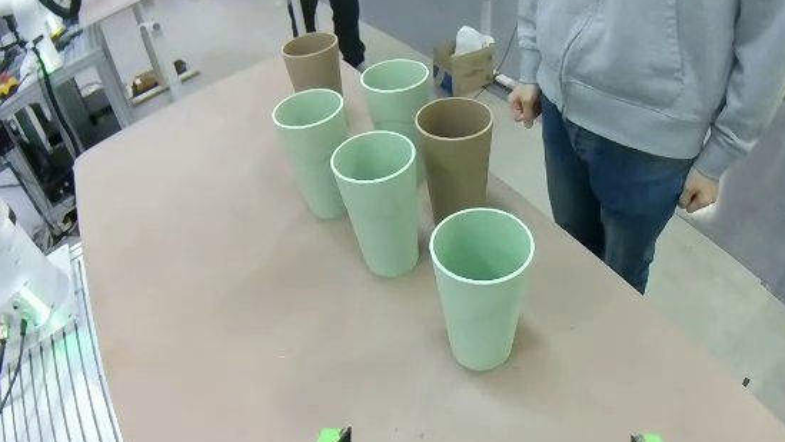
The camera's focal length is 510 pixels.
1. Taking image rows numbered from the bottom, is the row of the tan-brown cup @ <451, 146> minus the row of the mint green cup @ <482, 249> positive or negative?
positive
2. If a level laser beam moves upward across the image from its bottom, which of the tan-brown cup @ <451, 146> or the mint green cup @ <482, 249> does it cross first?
the mint green cup
